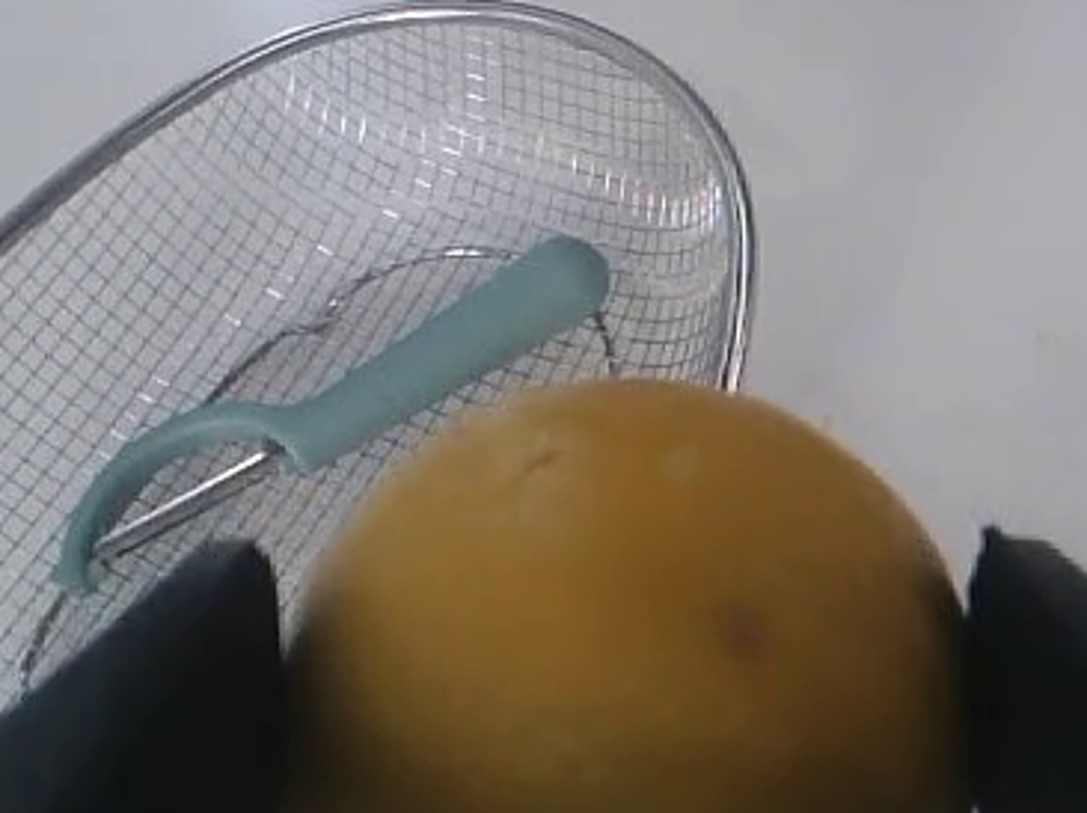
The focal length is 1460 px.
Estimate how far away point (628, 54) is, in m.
0.39
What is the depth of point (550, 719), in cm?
10.0
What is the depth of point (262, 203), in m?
0.42
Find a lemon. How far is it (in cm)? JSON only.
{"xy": [625, 710], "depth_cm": 9.9}
